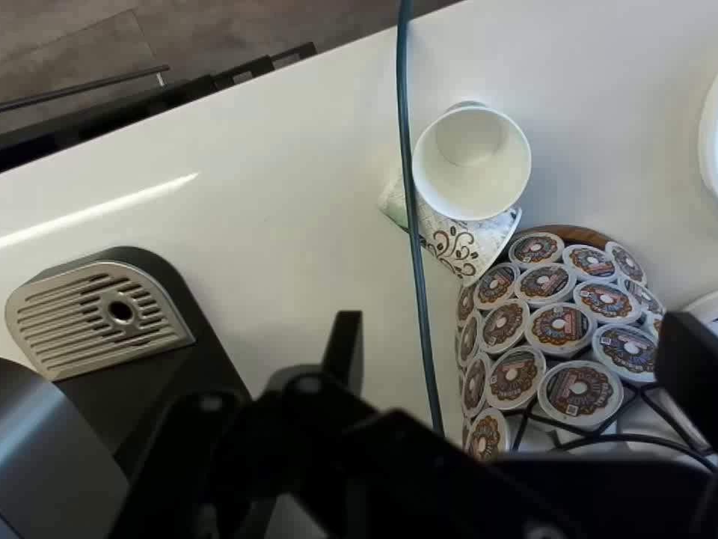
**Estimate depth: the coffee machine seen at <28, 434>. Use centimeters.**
around 38.4 centimeters

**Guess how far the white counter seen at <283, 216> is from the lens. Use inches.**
around 22.5 inches

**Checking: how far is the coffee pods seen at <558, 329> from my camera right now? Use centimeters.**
around 38.0 centimeters

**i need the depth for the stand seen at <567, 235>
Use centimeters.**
around 50.5 centimeters

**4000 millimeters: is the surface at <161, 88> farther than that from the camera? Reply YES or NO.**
NO

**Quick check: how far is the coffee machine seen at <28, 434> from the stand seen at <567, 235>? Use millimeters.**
around 455 millimeters

